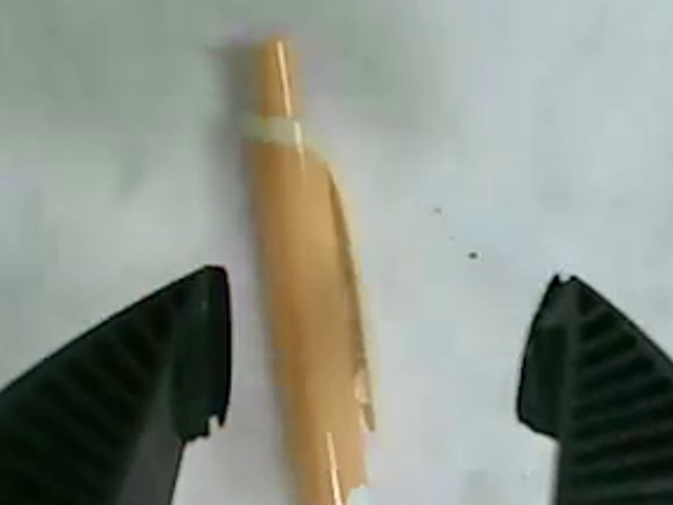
What's the as-the-crow-flies distance from the slim orange pen at (304, 277) to pixel (265, 468), in centimeters?
=> 3.7 cm
Find the distance between the slim orange pen at (304, 277) and the camera. Use centimeters.
=> 17.3 cm
Which is further off, pixel (438, 146) or pixel (29, 494)?
=> Pixel (438, 146)
Depth reading at pixel (265, 468), in centimeters?
=> 18.8 cm
